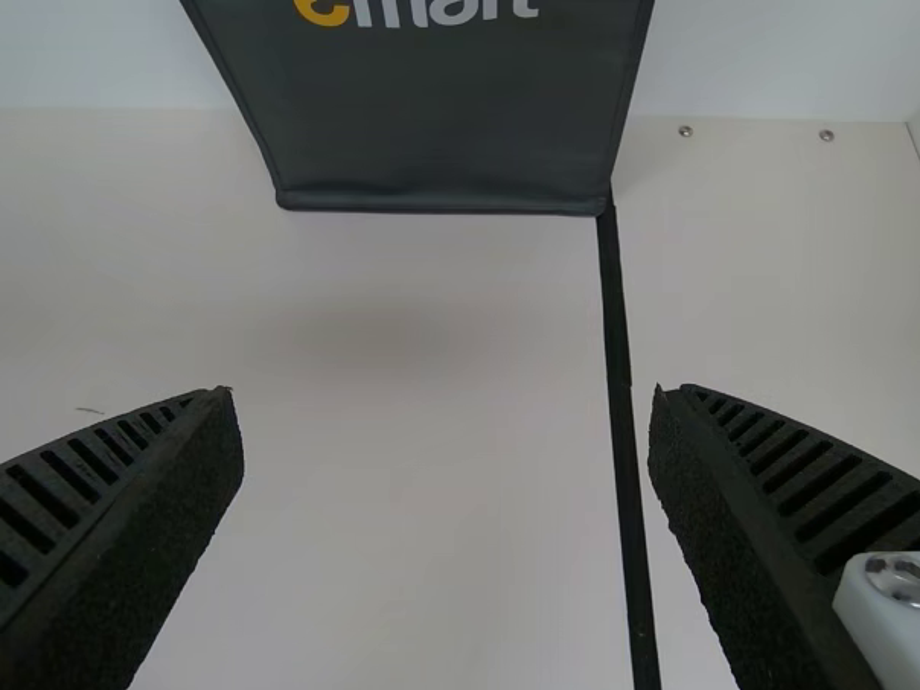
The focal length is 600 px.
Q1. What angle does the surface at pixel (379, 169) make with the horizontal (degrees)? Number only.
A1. 89

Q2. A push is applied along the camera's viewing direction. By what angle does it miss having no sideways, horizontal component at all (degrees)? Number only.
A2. 27

